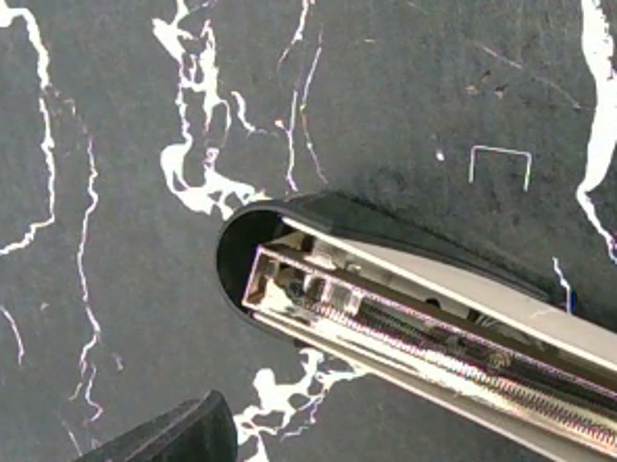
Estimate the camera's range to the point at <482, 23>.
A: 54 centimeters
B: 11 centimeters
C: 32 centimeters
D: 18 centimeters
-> D
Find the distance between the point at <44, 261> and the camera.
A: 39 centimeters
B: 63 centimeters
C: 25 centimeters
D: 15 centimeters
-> C
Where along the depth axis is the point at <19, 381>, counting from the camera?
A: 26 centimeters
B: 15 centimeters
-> A
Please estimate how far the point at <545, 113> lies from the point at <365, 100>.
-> 4 centimeters
